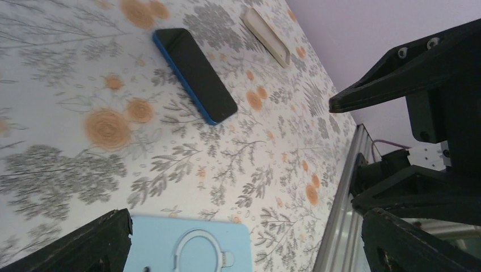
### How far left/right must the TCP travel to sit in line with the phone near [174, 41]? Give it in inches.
left by 3.8 in

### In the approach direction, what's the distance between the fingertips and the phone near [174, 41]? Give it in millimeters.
282 mm

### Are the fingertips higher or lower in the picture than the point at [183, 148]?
lower

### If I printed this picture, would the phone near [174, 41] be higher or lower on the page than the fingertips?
higher

